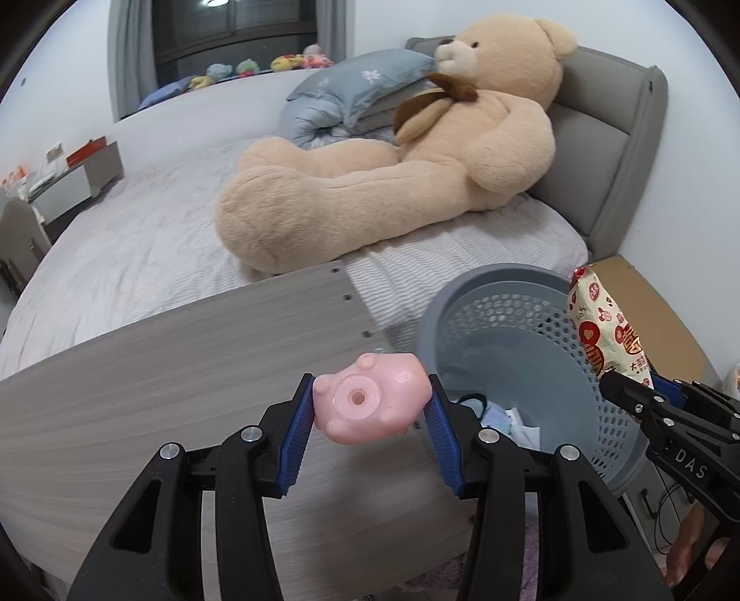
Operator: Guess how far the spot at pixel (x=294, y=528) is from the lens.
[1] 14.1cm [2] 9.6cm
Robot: [1]
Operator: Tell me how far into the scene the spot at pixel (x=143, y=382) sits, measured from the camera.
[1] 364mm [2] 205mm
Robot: [2]
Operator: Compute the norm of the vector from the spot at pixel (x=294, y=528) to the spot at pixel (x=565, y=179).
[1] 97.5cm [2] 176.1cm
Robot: [1]
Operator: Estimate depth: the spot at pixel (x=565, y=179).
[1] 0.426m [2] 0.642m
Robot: [2]
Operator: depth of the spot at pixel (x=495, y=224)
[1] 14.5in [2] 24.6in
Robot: [2]
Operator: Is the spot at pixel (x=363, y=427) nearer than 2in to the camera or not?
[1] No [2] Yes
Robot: [1]
